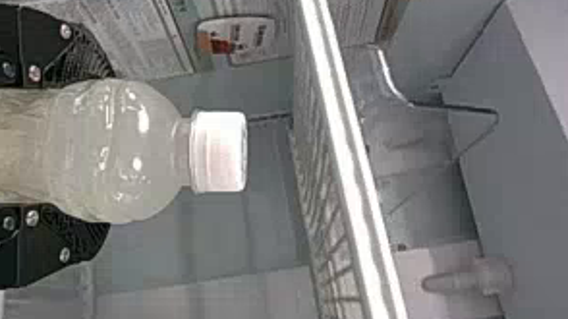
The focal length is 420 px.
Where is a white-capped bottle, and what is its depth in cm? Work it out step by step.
Location: (87, 147)
Edge pixels: (71, 216), (75, 84)
Span in the image = sqrt((75 - 71)**2 + (216 - 84)**2) = 132 px
Physical span ~ 4.7 cm
Depth = focal length * physical span / span in the image = 420 * 4.7 / 132 = 15.0 cm
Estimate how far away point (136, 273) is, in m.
0.53
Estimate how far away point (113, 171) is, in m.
0.14
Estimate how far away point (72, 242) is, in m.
0.16
